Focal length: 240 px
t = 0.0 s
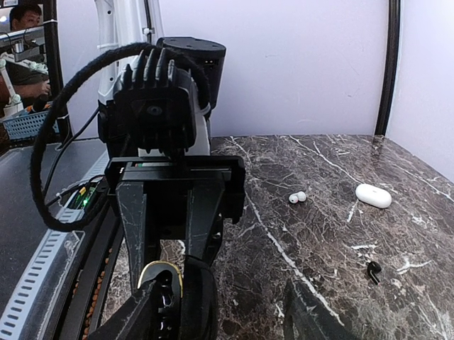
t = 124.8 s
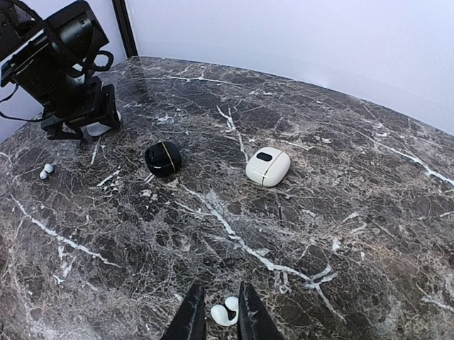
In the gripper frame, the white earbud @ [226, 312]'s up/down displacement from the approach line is 94 millimeters down.
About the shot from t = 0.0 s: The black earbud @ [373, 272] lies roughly 235 millimeters from the fingertips.
